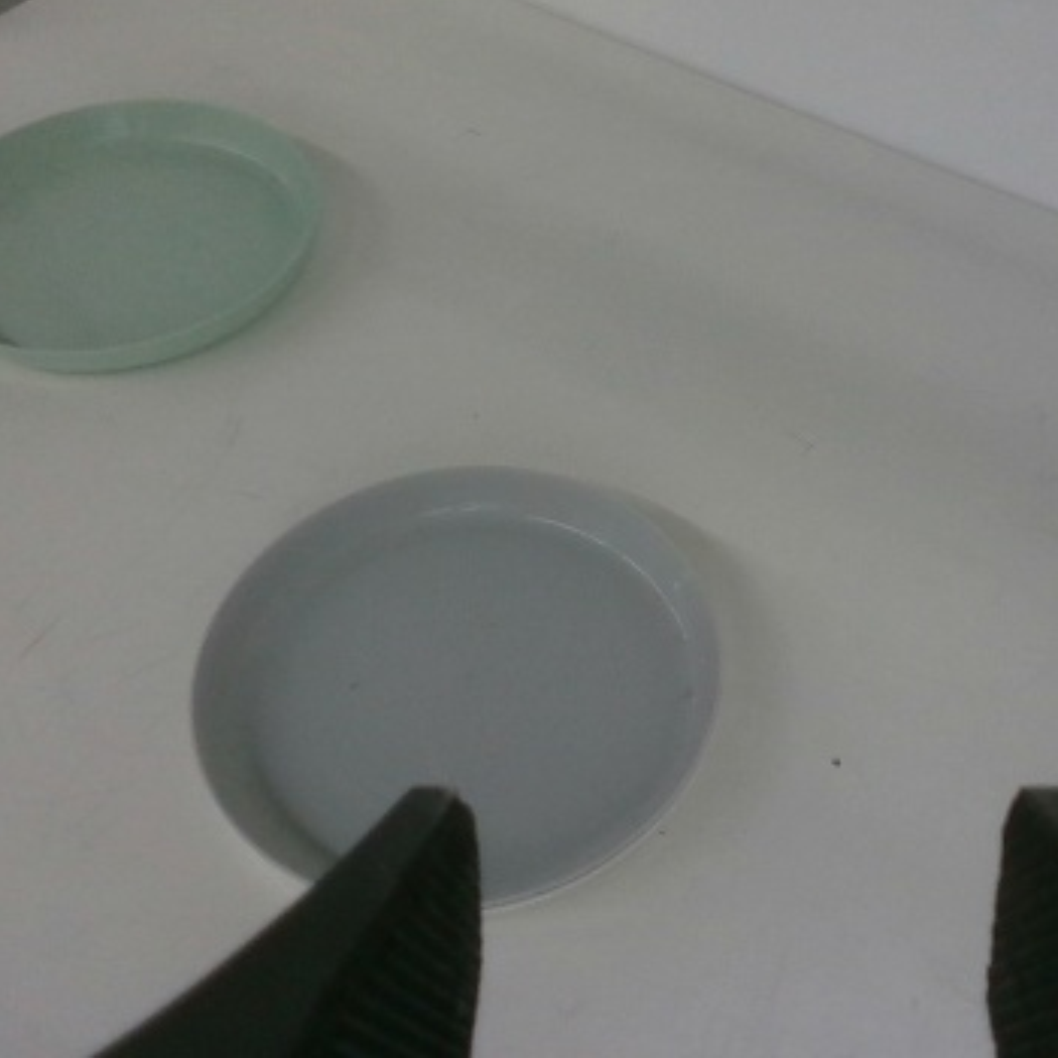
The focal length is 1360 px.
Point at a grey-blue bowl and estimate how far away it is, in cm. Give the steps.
Position in the image: (457, 672)
Endpoints: (205, 644), (713, 717)
Span in pixels = sqrt((713 - 205)^2 + (717 - 644)^2) = 513 px
Actual span: about 18.6 cm
Distance from the camera = focal length * actual span / span in pixels = 1360 * 18.6 / 513 = 49.3 cm
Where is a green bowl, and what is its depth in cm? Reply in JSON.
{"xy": [116, 225], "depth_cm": 67.5}
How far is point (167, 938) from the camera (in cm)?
45.0
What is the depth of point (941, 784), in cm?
48.4
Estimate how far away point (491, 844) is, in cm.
46.2
